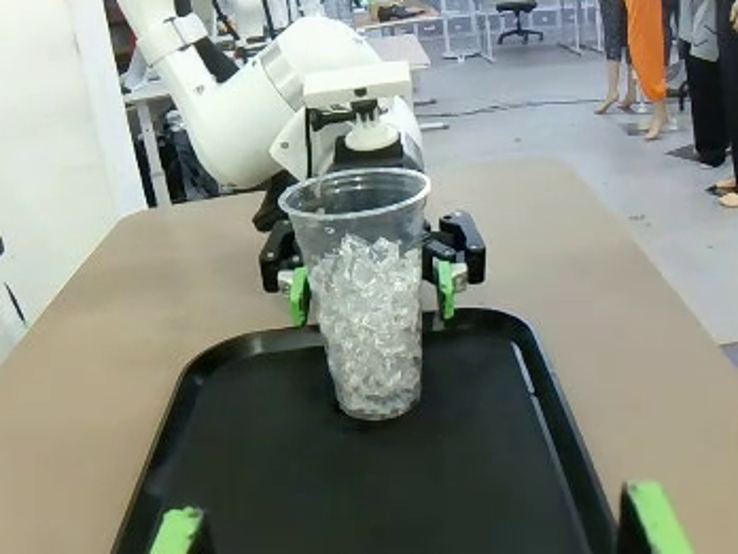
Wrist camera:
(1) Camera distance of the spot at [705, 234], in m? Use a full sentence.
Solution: The spot at [705, 234] appears at a camera distance of 2.885 m.
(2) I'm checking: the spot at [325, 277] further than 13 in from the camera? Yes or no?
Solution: yes
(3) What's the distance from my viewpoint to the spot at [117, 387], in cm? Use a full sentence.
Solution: Along the camera's viewing axis, the spot at [117, 387] is 56.8 cm out.
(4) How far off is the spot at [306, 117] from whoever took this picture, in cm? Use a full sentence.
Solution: Along the camera's viewing axis, the spot at [306, 117] is 53.4 cm out.
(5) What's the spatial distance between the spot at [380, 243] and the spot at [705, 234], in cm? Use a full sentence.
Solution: In the real scene, the spot at [380, 243] and the spot at [705, 234] are separated by 280.0 cm, point to point.
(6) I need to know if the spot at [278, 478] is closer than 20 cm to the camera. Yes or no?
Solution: no
